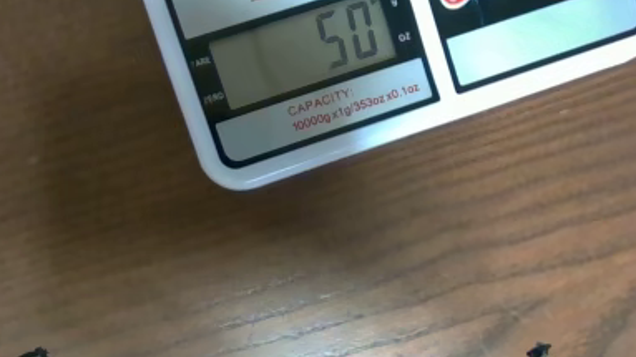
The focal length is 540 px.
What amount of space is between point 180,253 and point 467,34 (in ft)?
0.356

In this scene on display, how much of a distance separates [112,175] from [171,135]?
0.022m

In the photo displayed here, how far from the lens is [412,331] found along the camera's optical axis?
0.561 ft

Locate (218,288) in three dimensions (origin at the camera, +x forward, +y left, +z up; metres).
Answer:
(0.163, 0.031, -0.034)

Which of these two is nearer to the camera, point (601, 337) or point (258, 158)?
point (258, 158)

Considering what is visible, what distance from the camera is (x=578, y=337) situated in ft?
0.588

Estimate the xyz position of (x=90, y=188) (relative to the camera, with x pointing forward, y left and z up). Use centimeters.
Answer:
(16.0, 6.9, -0.3)

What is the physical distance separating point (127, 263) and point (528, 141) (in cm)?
13.5

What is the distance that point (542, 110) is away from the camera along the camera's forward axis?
18.4 centimetres

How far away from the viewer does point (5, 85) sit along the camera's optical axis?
159 millimetres

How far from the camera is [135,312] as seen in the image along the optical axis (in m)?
0.159

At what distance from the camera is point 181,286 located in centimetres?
16.1

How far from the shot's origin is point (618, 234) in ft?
0.604

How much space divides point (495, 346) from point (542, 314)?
0.75 inches

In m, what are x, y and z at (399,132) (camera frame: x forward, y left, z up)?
(0.162, -0.024, 0.014)

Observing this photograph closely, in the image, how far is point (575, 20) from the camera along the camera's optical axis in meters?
0.171

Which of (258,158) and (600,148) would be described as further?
(600,148)

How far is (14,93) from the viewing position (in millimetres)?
159

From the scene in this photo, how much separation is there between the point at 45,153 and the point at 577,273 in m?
0.174

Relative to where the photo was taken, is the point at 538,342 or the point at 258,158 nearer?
the point at 258,158

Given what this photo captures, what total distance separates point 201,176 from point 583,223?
12.7cm
